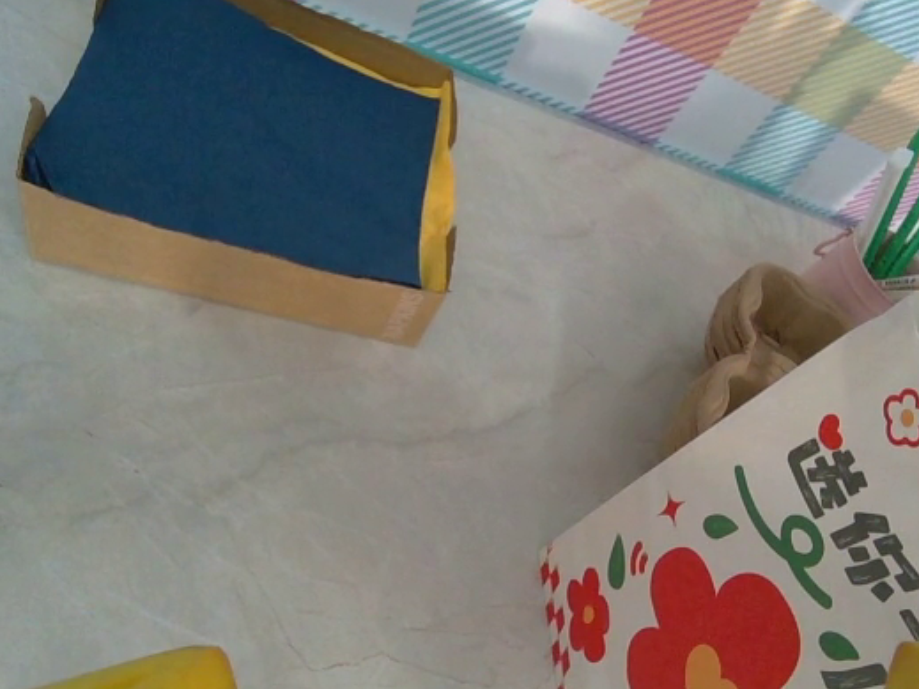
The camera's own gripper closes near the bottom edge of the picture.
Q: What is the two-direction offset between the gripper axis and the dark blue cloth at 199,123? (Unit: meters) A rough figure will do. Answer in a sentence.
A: Aligning the claw with the dark blue cloth at 199,123 in the gripper's own frame takes 0.20 meters left and 0.05 meters up.
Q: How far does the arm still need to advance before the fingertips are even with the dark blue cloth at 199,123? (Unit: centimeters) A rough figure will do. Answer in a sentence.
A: Moving straight along its axis, the tool tip reaches the level of the dark blue cloth at 199,123 after 36 centimeters.
